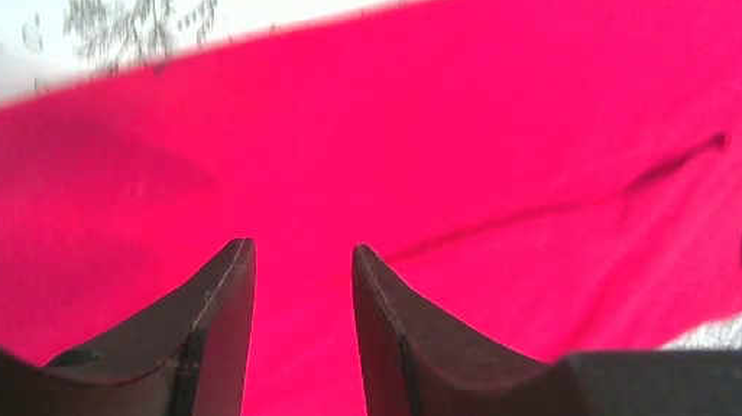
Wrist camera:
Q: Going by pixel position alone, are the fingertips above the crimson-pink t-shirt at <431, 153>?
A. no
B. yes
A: A
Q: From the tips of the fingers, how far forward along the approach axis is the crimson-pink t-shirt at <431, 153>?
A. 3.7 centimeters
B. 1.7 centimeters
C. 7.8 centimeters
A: C
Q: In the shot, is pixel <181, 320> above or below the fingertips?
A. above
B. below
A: B
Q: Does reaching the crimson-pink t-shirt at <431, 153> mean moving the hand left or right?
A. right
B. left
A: A
